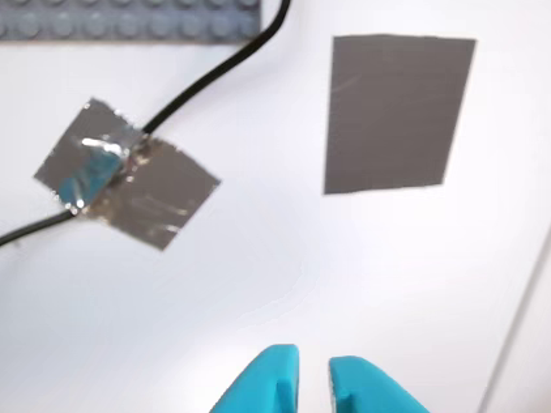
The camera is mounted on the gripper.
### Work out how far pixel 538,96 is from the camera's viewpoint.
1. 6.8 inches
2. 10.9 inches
1. 6.8 inches

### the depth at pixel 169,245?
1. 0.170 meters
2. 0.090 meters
1. 0.170 meters

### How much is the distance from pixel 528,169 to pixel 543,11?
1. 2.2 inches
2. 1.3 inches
1. 2.2 inches

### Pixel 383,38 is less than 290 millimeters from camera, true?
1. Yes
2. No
1. Yes

